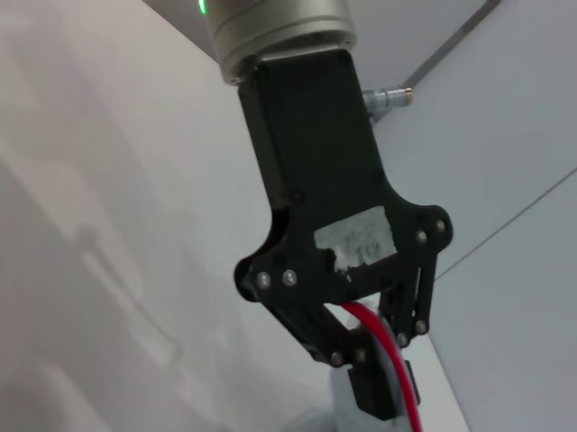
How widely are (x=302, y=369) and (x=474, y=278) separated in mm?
368

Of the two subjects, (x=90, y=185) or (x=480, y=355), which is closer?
(x=90, y=185)

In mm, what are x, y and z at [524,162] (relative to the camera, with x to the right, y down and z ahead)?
(278, -67, 668)

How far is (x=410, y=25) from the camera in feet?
2.565

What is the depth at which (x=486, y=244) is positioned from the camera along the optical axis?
0.678 metres

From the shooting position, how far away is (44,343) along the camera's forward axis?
24.6 centimetres

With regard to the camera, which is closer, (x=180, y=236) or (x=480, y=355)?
(x=180, y=236)

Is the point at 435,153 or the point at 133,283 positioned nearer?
the point at 133,283

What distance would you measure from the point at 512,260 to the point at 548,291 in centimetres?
5.9

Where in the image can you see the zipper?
(389,346)

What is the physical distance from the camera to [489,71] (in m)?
0.765

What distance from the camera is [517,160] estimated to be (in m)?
0.676

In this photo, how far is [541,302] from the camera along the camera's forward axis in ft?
1.962

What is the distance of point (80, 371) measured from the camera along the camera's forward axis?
0.250 m

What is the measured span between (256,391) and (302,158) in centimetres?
18.6

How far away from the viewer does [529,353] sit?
0.591 m

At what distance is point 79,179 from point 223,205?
138mm

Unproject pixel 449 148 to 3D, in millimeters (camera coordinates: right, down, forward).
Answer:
(220, -99, 780)
